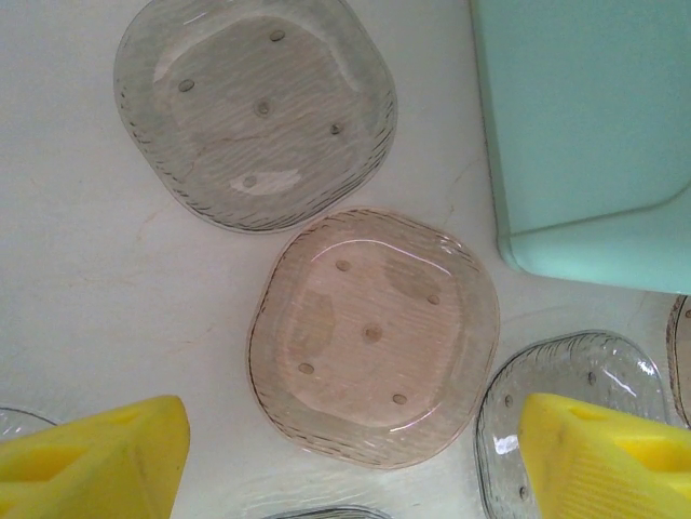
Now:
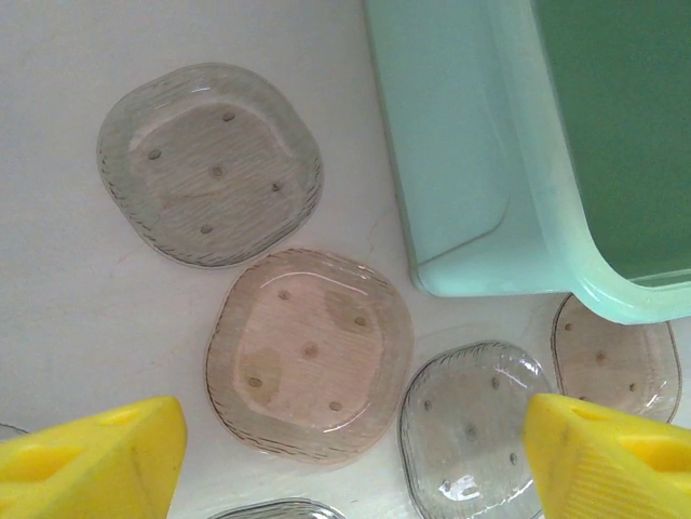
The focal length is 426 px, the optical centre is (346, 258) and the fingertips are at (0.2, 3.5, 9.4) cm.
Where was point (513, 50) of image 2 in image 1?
out of view
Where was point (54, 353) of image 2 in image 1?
[77, 327]
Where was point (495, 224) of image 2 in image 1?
[657, 200]
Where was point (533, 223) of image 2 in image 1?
out of view
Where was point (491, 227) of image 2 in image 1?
[648, 203]
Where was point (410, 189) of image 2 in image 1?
[510, 136]
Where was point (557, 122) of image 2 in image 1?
out of view
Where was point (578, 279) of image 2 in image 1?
out of view
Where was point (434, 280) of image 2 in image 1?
[532, 257]
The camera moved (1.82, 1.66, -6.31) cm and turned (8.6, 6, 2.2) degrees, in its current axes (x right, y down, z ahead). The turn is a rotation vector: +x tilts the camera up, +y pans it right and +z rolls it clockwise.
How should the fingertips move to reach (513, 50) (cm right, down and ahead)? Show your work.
Match in image 1: out of view, so can't triangulate
Depth ≈ 17.6 cm
Right of the camera = (x − centre x) × depth ÷ focal length = (513 − 346) × 17.6 ÷ 426 = 6.9 cm
Down from the camera = (y − centre y) × depth ÷ focal length = (50 − 258) × 17.6 ÷ 426 = -8.6 cm
Offset = (right, down, depth) − fingertips = (6.9, -8.6, 17.6) − (0.2, 3.5, 9.4) = (6.7, -12.1, 8.2) cm
Would closing now pinch that exact spot? no
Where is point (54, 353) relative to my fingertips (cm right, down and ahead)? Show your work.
Match in image 1: (77, 327)
Lens distortion: small
Corrected for the turn = (77, 327) rotated by (-8.6, -6, -2.2) degrees = (1, 416)
Parallax in y = 416 − 353 = 63 px
Pixels from centre = 416 − 258 = 158 px
Depth = (focal length × move down − pixels from centre × move ahead) ÷ parallax = (426 × 1.66 − 158 × (-6.31)) ÷ 63 = (707.16 − (-996.98)) ÷ 63 = 1704.14 ÷ 63 = 27.0 cm
Right of the camera ≈ -18.7 cm
Down from the camera ≈ 6.0 cm
Offset = (right, down, depth) − fingertips = (-18.7, 6.0, 27.0) − (0.2, 3.5, 9.4) = (-18.9, 2.5, 17.6) cm
Would closing now pinch that exact spot? no
